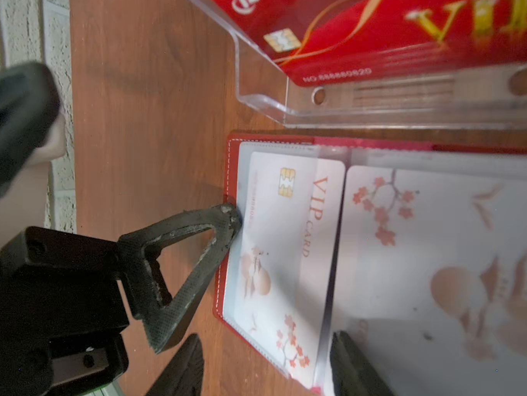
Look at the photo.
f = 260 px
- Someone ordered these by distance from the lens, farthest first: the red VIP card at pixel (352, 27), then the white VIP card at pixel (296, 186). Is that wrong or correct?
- Wrong
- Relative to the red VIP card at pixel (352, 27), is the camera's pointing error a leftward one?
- Yes
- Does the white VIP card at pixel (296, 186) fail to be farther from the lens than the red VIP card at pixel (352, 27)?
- No
